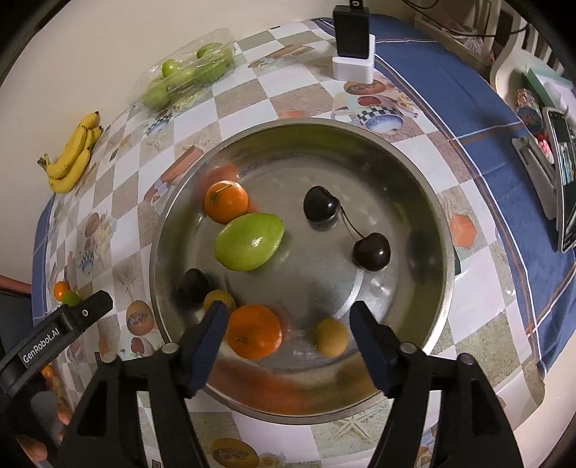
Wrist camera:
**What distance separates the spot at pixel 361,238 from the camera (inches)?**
Approximately 6.5 in

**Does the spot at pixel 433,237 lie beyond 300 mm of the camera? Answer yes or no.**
No

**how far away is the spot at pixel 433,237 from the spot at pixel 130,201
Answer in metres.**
Approximately 0.335 m

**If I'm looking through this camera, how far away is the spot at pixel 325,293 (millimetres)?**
Approximately 162 mm

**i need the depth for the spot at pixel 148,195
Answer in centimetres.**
Approximately 22.9 cm

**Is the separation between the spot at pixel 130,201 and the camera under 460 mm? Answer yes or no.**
Yes

